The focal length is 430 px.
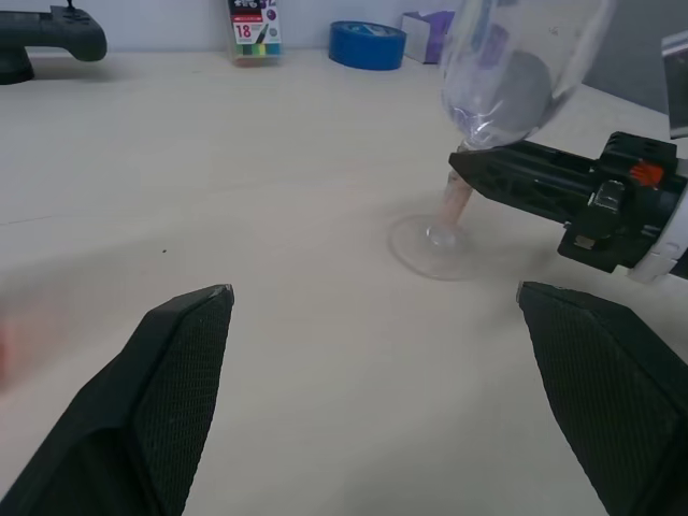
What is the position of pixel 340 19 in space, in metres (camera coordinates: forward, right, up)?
(0.700, -0.008, 0.401)

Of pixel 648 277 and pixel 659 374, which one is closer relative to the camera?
pixel 659 374

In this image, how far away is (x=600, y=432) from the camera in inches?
2.84

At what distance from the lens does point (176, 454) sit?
0.07 m

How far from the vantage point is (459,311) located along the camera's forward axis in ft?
0.79

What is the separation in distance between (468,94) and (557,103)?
4.0cm

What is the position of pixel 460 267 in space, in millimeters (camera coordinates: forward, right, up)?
(274, 74, -4)

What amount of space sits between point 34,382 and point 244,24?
1.717ft

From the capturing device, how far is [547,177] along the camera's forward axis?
8.36 inches

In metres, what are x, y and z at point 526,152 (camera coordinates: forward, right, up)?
(0.223, 0.095, 0.058)

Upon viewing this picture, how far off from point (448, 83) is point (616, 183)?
93 mm

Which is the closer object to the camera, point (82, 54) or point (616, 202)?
point (616, 202)

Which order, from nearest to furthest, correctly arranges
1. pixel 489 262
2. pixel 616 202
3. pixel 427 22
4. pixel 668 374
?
pixel 668 374 < pixel 616 202 < pixel 489 262 < pixel 427 22

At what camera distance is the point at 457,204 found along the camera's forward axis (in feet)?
0.92

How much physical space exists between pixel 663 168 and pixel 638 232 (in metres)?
0.03

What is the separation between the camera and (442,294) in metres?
0.25

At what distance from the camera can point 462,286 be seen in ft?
0.85

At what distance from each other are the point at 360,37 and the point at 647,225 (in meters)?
0.54

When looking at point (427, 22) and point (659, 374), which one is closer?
point (659, 374)

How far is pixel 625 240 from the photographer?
0.20 meters

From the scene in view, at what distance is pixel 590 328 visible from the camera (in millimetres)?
76

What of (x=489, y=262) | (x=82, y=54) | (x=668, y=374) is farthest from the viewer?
(x=82, y=54)

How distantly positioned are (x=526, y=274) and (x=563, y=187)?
0.08 metres
